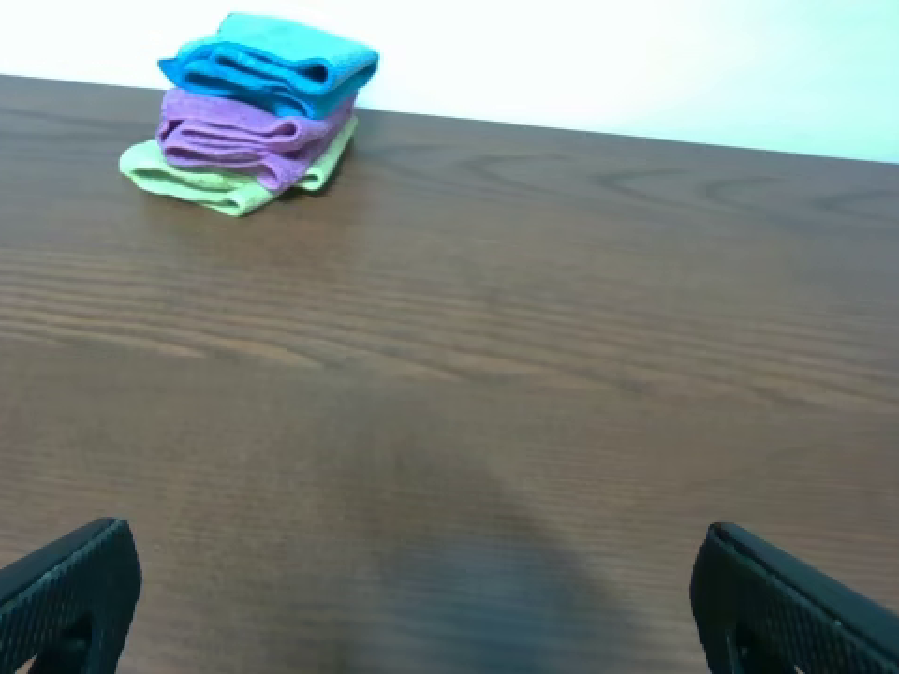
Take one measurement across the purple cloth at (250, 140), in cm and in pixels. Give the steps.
True span ≈ 11.7 cm
Edge pixels: (157, 136), (326, 145)
Apparent span = √((326 - 157)² + (145 - 136)²) = 169 px
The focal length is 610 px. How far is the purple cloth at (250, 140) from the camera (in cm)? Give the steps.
Distance = focal length × true span / apparent span = 610 × 11.7 / 169 = 42.2 cm
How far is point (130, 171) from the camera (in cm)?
43.2
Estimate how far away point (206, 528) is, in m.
0.25
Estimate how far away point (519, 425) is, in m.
0.31
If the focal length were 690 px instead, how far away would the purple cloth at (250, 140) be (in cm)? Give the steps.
Distance = focal length × true span / apparent span = 690 × 11.7 / 169 = 47.8 cm
